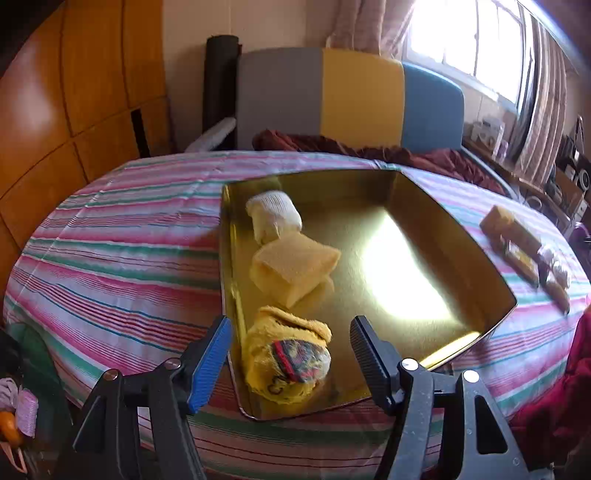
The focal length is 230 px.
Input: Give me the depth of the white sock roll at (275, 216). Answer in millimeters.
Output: 242 mm
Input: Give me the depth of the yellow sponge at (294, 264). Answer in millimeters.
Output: 197 mm
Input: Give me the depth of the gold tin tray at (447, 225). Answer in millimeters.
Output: 240 mm
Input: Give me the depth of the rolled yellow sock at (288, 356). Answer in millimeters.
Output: 121 mm
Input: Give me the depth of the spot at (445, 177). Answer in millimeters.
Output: 455 mm
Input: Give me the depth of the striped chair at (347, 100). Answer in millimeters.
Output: 773 mm
